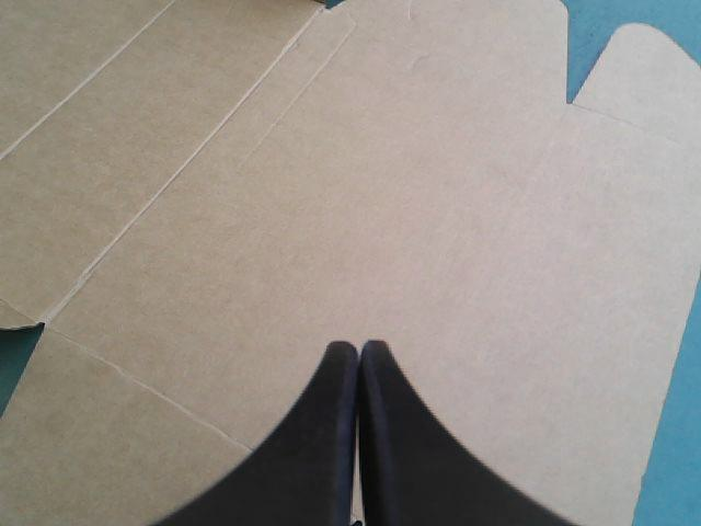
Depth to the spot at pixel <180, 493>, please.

23.7 centimetres

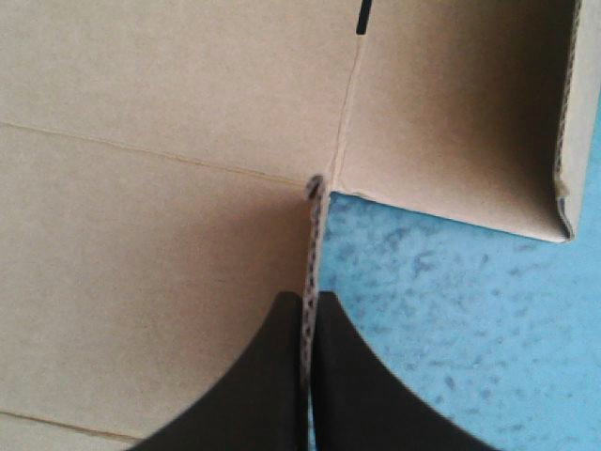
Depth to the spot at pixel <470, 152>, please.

18.6 centimetres

